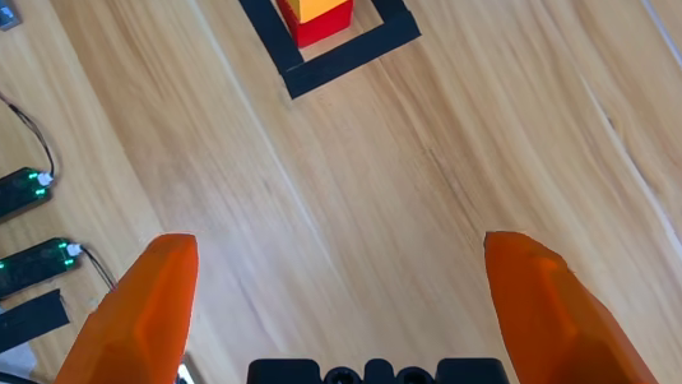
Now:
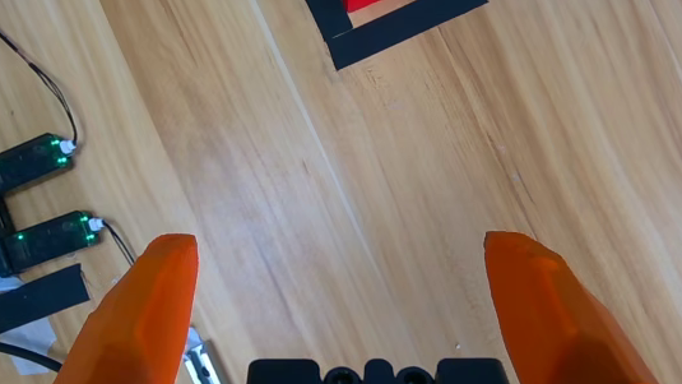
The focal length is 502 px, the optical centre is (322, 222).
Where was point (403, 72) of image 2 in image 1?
[351, 97]
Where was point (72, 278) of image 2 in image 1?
[51, 304]
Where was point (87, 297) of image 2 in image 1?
[67, 320]
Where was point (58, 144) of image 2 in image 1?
[35, 177]
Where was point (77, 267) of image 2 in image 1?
[56, 292]
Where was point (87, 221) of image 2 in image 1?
[65, 247]
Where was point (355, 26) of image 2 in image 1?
[306, 60]
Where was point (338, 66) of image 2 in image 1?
[293, 96]
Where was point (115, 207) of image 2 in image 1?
[92, 232]
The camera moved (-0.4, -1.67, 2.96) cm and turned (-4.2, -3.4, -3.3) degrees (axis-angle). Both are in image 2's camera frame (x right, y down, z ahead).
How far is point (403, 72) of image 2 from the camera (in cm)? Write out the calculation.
Same point in image 1: (351, 97)
Lens distortion: small
With the camera's turn undone = (351, 97) rotated by (4.2, 3.4, 3.3) degrees = (390, 59)
Disparity in x = 390 - 403 = -13 px
Pixels from centre = 390 - 322 = 68 px
Depth = (focal length * move right - pixels from centre * move ahead) / disparity = (502 * (-0.4) - 68 * 2.96) / (-13) = (-200.8 - 201.28) / (-13) = -402.08 / (-13) = 30.9 cm
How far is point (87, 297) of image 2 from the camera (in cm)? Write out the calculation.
Same point in image 1: (67, 320)
Lens distortion: small
With the camera's turn undone = (67, 320) rotated by (4.2, 3.4, 3.3) degrees = (102, 267)
Disparity in y = 267 - 297 = -30 px
Pixels from centre = 267 - 222 = 45 px
Depth = (focal length * move down - pixels from centre * move ahead) / disparity = (502 * (-1.67) - 45 * 2.96) / (-30) = (-838.34 - 133.2) / (-30) = -971.54 / (-30) = 32.4 cm
